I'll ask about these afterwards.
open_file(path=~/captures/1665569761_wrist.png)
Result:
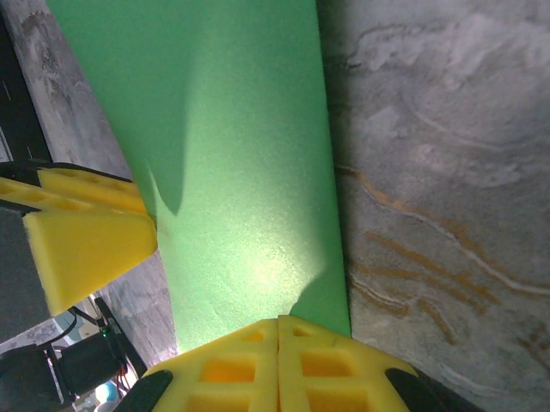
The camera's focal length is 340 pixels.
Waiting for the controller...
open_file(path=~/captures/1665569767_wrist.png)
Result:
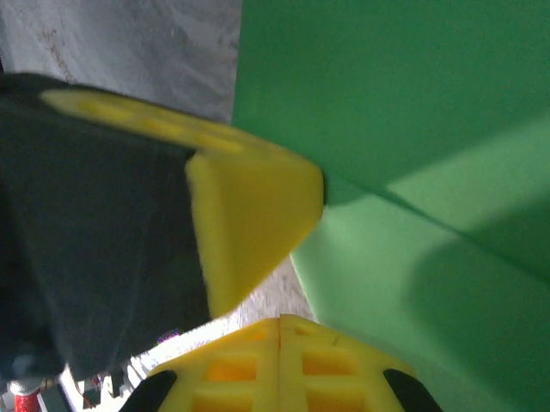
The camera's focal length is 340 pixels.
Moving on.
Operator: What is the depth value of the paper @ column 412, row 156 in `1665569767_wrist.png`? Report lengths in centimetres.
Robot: The camera depth at the paper @ column 412, row 156 in `1665569767_wrist.png` is 7.1 cm.
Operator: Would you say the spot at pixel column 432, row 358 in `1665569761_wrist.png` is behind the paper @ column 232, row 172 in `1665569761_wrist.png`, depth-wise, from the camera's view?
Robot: nope
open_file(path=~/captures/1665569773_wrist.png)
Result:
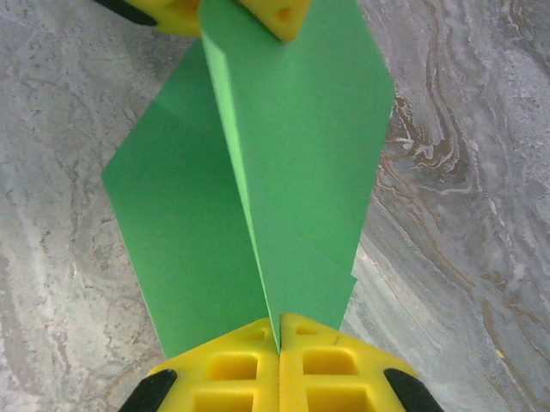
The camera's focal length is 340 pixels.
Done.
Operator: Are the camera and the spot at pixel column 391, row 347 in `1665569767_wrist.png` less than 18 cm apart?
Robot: yep
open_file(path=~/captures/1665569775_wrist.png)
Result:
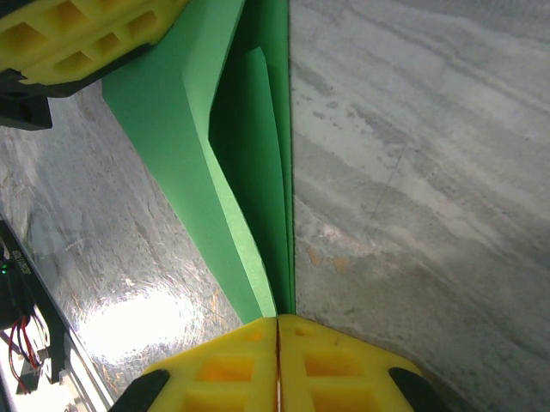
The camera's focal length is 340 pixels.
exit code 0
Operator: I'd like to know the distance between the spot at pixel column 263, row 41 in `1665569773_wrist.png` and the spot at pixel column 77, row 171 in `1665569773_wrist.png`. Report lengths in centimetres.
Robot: Taking depth into account, the spot at pixel column 263, row 41 in `1665569773_wrist.png` and the spot at pixel column 77, row 171 in `1665569773_wrist.png` are 7.7 cm apart.
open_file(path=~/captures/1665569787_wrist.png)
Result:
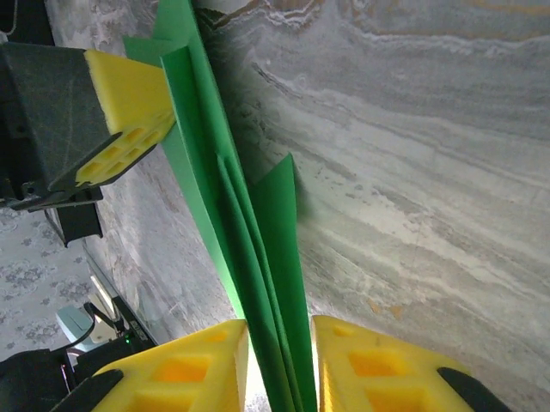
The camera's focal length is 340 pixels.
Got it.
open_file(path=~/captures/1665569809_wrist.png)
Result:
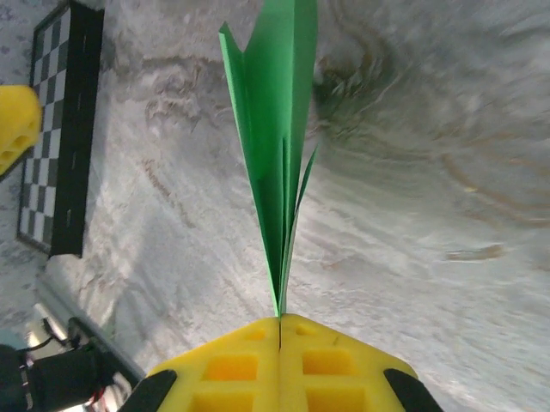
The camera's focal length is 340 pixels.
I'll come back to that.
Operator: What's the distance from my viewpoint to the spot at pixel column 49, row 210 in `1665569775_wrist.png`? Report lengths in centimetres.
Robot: The depth of the spot at pixel column 49, row 210 in `1665569775_wrist.png` is 24.3 cm.
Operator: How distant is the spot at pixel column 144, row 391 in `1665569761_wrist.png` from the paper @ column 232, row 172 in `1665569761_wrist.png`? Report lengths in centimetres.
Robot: The straight-line distance between the paper @ column 232, row 172 in `1665569761_wrist.png` and the spot at pixel column 144, row 391 in `1665569761_wrist.png` is 5.0 cm.
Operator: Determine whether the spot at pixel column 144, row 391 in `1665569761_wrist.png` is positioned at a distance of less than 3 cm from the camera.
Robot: nope
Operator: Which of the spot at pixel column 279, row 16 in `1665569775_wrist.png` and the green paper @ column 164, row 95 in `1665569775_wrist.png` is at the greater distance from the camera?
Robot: Between the spot at pixel column 279, row 16 in `1665569775_wrist.png` and the green paper @ column 164, row 95 in `1665569775_wrist.png`, the greater distance from the camera belongs to the green paper @ column 164, row 95 in `1665569775_wrist.png`.
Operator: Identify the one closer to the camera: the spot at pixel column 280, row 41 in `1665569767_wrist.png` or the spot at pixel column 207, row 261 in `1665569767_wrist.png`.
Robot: In the comparison between the spot at pixel column 280, row 41 in `1665569767_wrist.png` and the spot at pixel column 207, row 261 in `1665569767_wrist.png`, the closer to the camera is the spot at pixel column 207, row 261 in `1665569767_wrist.png`.
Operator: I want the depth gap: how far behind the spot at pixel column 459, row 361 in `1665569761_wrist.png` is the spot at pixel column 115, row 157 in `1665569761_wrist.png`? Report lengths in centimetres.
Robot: The range offset of the spot at pixel column 115, row 157 in `1665569761_wrist.png` beyond the spot at pixel column 459, row 361 in `1665569761_wrist.png` is 13.5 cm.
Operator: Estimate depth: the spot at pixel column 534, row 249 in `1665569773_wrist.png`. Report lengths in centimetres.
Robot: The spot at pixel column 534, row 249 in `1665569773_wrist.png` appears at a camera distance of 16.0 cm.
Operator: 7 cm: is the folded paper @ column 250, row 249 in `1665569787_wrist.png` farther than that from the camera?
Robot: yep
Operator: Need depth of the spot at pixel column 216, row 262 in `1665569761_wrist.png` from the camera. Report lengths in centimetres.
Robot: The picture puts the spot at pixel column 216, row 262 in `1665569761_wrist.png` at a depth of 11.0 cm.
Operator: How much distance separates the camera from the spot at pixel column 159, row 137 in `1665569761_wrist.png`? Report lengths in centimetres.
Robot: The distance between the lens and the spot at pixel column 159, row 137 in `1665569761_wrist.png` is 10.7 cm.
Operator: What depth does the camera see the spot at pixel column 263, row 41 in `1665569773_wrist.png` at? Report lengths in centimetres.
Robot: Relative to the camera, the spot at pixel column 263, row 41 in `1665569773_wrist.png` sits at a depth of 9.2 cm.
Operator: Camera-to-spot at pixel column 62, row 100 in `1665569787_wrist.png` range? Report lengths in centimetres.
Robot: Seen from the camera, the spot at pixel column 62, row 100 in `1665569787_wrist.png` lies at a depth of 13.2 cm.
